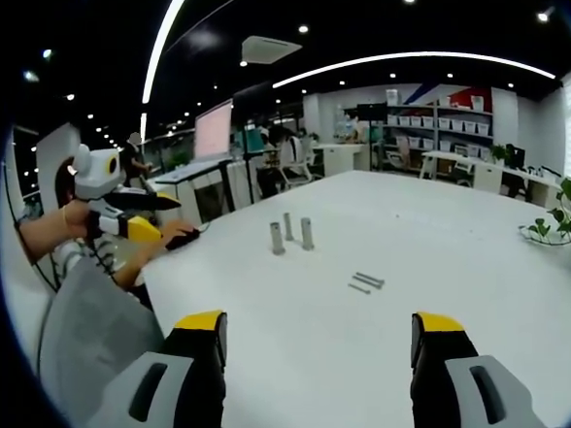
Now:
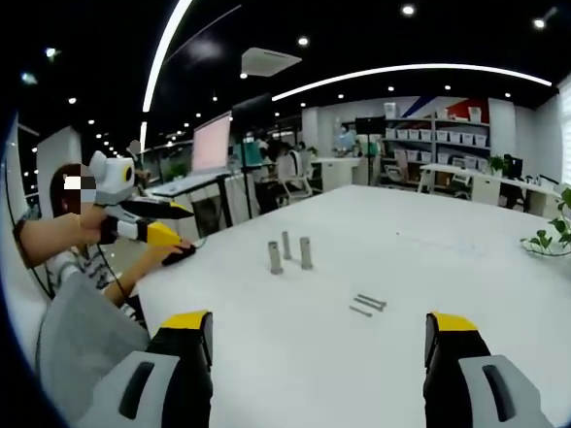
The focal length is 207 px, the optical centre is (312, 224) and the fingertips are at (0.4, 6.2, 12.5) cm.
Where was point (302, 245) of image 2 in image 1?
[303, 225]
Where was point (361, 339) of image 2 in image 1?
[359, 315]
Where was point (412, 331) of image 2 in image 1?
[408, 309]
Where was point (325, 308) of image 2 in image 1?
[325, 285]
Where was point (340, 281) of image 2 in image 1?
[340, 261]
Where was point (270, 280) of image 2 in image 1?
[272, 261]
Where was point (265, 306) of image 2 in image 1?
[268, 285]
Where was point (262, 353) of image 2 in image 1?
[265, 331]
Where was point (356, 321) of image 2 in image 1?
[354, 299]
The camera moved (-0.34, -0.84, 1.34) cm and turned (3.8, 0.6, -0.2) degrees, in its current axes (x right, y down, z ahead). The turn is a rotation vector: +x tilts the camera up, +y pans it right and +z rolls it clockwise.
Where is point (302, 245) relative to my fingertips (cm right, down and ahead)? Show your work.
In image 1: (303, 225)
Lens distortion: small
With the camera's turn undone = (303, 225) rotated by (-3.8, -0.6, 0.2) degrees = (301, 239)
Disparity in y = 239 - 245 = -6 px, too small to triangulate
Estimated depth ~ 39.2 cm
Right of the camera ~ -1.9 cm
Down from the camera ~ 3.8 cm
From the fingertips = (right, down, depth) - fingertips = (-1.9, 3.8, 39.2) - (0.4, 6.2, 12.5) = (-2.3, -2.4, 26.7) cm
Between the fingers? no
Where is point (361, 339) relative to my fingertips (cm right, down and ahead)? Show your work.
In image 1: (359, 315)
Lens distortion: too large to triangulate
Estimated depth ~ 23.5 cm
Right of the camera ~ 6.4 cm
Down from the camera ~ 14.9 cm
From the fingertips = (right, down, depth) - fingertips = (6.4, 14.9, 23.5) - (0.4, 6.2, 12.5) = (6.0, 8.7, 11.0) cm
Between the fingers? no
